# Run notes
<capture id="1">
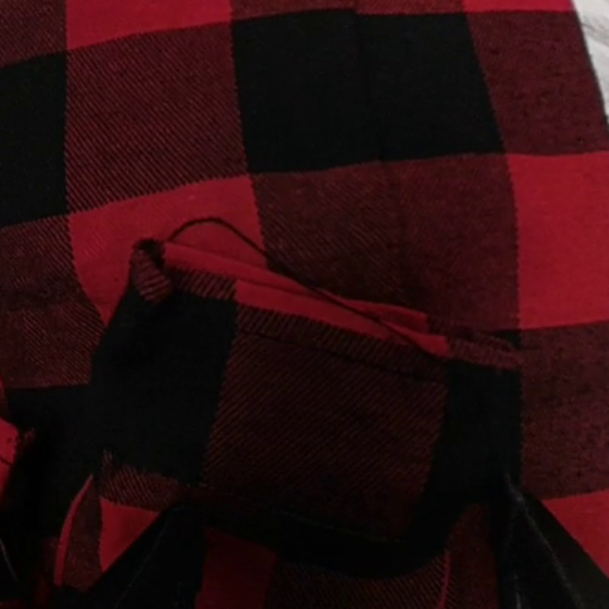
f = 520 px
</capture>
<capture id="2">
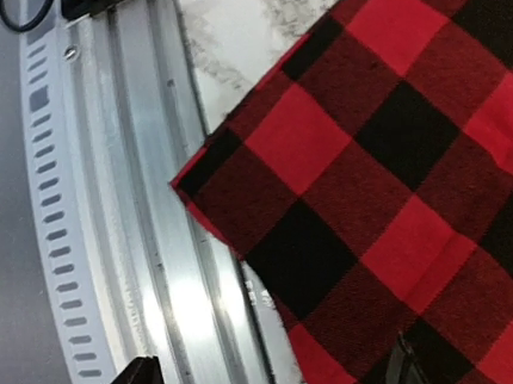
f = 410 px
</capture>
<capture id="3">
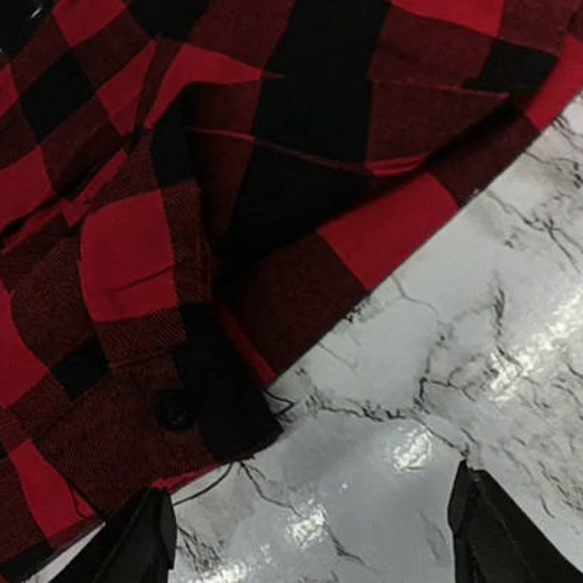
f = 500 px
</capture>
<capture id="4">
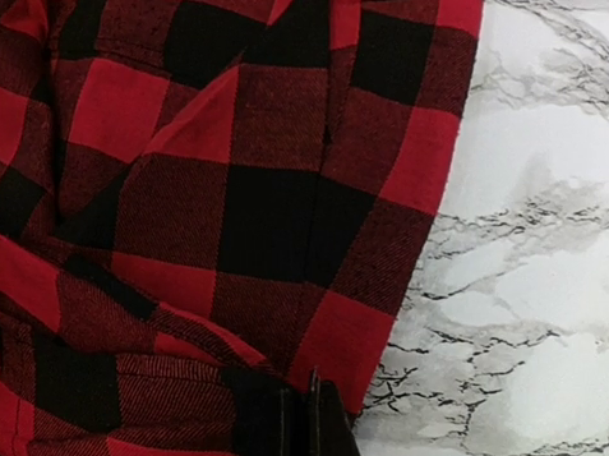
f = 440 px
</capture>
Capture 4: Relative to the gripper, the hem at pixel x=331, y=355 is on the right.
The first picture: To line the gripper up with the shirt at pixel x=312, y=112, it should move 0.4cm to the left and 7.2cm up.
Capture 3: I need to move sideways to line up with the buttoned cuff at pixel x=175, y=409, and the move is 3.7cm to the left.
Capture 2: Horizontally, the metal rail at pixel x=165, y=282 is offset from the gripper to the left.
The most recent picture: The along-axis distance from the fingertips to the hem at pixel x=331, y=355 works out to 4.1cm.
